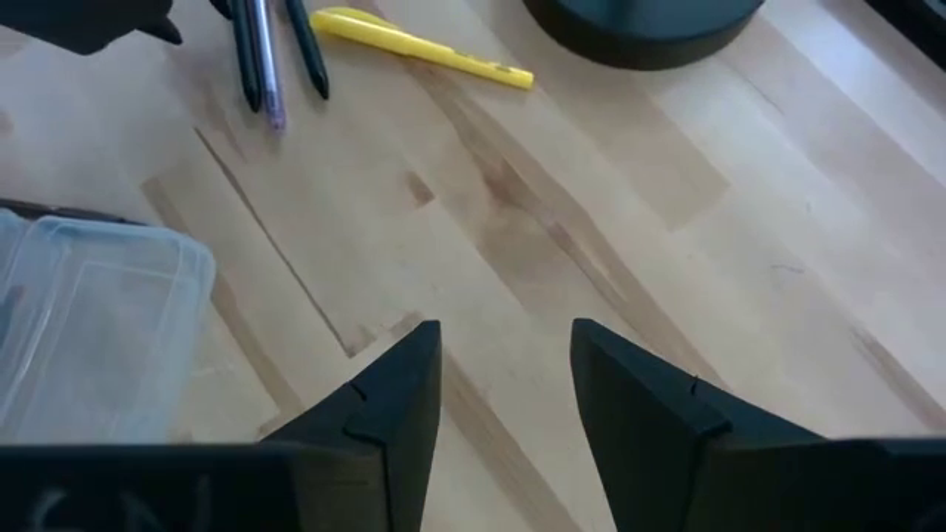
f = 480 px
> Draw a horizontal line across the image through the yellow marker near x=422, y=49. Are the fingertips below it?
Yes.
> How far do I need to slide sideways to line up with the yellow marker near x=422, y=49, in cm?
Should be 4 centimetres to the left.
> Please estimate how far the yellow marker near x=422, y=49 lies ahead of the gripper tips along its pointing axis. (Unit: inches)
Still 8 inches.
